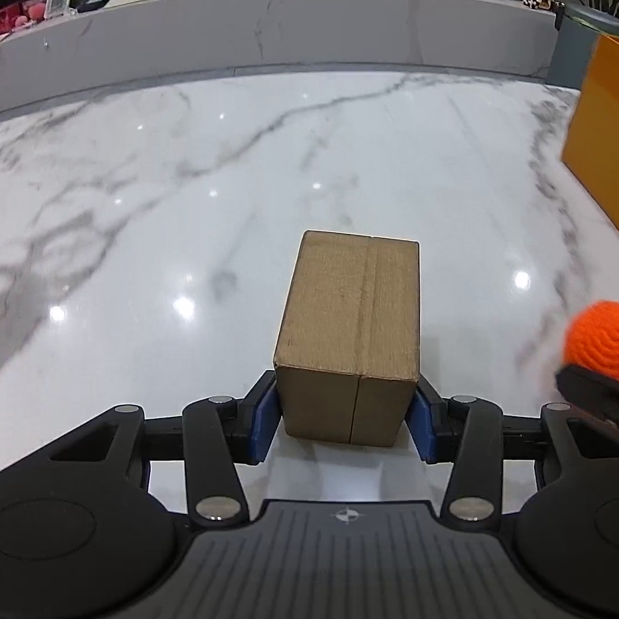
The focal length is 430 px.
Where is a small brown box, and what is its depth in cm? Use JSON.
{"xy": [346, 353], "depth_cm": 11.8}
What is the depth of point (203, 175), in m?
0.272
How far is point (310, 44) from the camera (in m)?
1.378
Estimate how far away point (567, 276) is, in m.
0.227
